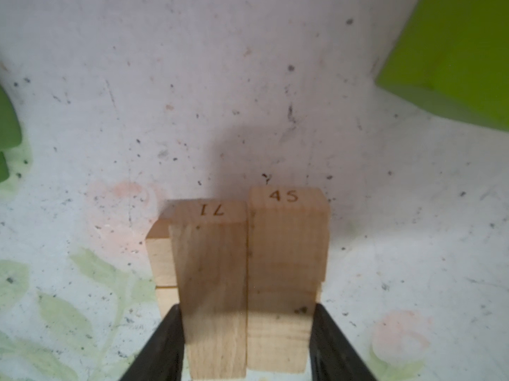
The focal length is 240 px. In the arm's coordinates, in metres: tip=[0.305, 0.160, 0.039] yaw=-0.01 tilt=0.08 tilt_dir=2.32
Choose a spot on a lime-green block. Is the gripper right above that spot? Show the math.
Lime-green block: at (499, 25)
Spot straight below the gripper: (244, 318)
Error right in the image ≈ 0.058 m
Error up in the image ≈ 0.094 m
Image right, in the arm's axes = (cos(yaw), sin(yaw)) = (cos(-0.01), sin(-0.01)) = (1.000, -0.010)
Image up, in the arm's axes = (-sin(yaw), cos(yaw)) = (0.010, 1.000)
Move = error right × image right + error up × image up = 0.058 × (1.000, -0.010) + 0.094 × (0.010, 1.000) = (0.059, 0.093) m
Target = tip + move = (0.305, 0.160) + (0.059, 0.093) = (0.364, 0.253) m
Distance to move = √(0.059² + 0.093²) = 0.110 m
Lined up (within 0.02 m)? 0.110 ≥ 0.02, so no
